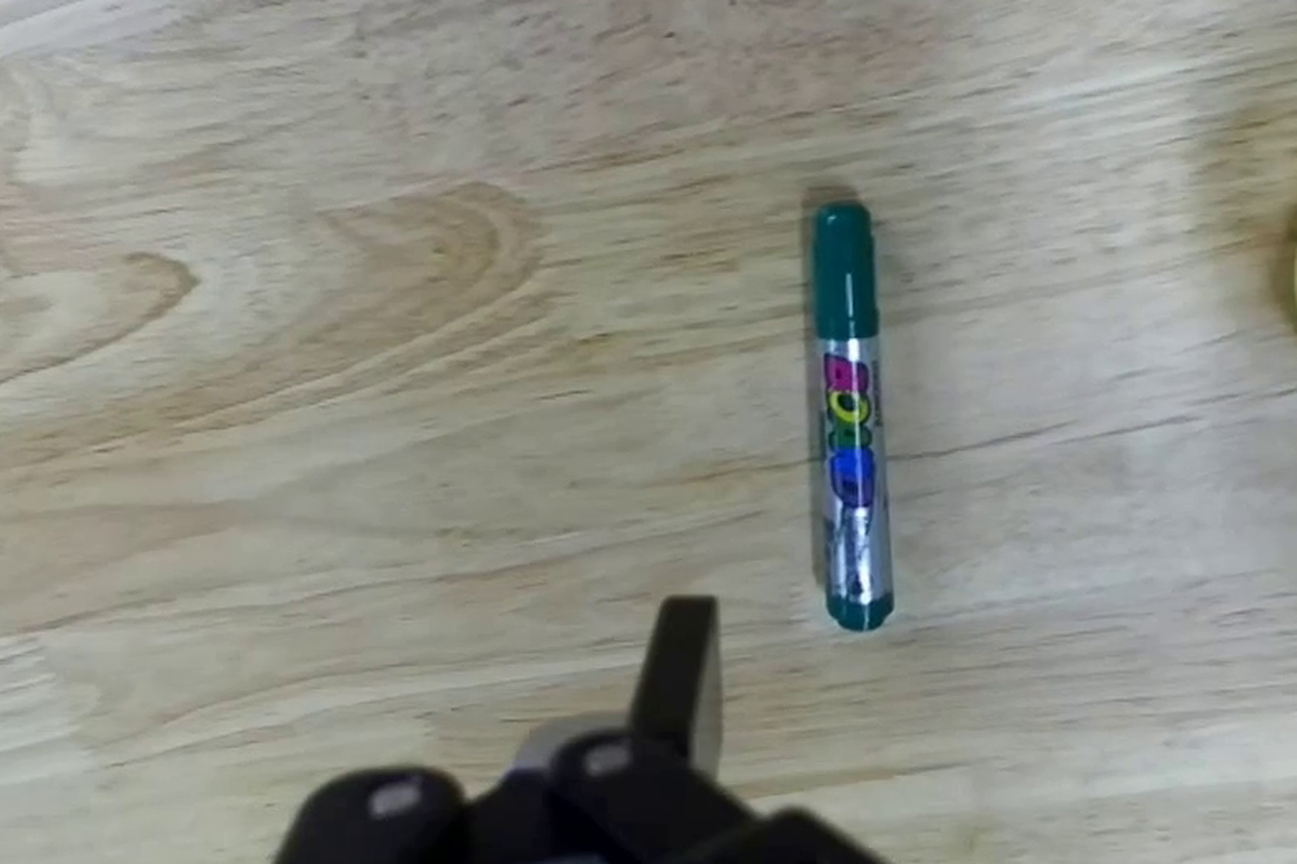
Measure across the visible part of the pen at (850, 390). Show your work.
Physical span ≈ 11.9 cm
Endpoints: (843, 202), (859, 632)
Span in pixels = √((859 − 843)² + (632 − 202)²) = 430 px
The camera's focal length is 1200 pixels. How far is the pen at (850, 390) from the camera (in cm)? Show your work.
Depth = focal length × physical span / span in pixels = 1200 × 11.9 / 430 = 33.2 cm
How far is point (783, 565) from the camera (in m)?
0.355
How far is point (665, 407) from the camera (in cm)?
33.7
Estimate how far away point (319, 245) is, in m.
0.321
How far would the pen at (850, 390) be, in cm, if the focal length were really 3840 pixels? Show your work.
Depth = focal length × physical span / span in pixels = 3840 × 11.9 / 430 = 106.3 cm
